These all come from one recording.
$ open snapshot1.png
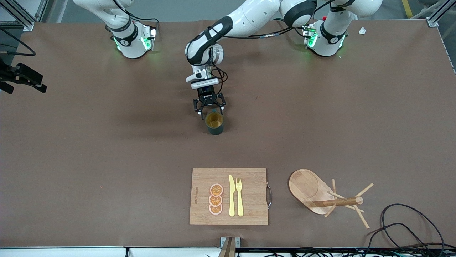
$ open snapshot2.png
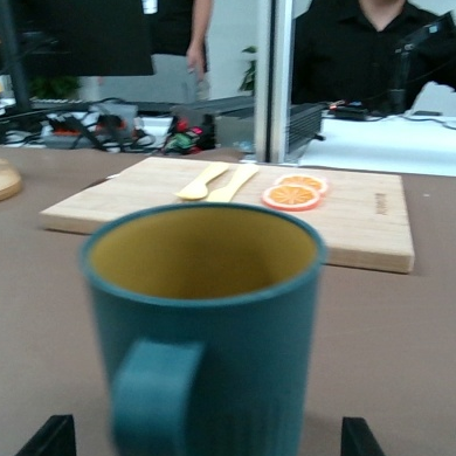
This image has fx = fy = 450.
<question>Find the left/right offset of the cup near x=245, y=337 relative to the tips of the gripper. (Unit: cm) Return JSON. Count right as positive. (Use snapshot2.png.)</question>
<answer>{"right_cm": 1.3}</answer>
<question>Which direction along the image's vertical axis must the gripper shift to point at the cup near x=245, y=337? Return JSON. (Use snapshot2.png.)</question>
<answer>{"answer": "up"}</answer>
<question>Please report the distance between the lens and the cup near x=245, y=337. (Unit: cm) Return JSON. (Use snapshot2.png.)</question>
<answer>{"answer_cm": 12.8}</answer>
